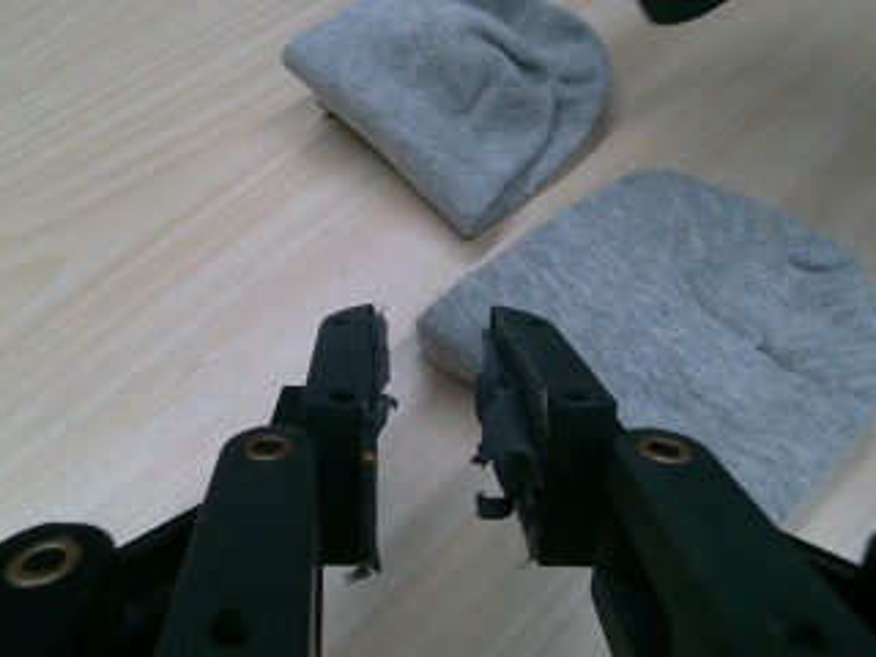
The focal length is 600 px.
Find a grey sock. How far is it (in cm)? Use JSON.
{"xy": [707, 302], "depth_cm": 13.6}
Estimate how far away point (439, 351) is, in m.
0.13
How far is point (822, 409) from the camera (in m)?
0.12
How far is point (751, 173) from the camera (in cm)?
18.0
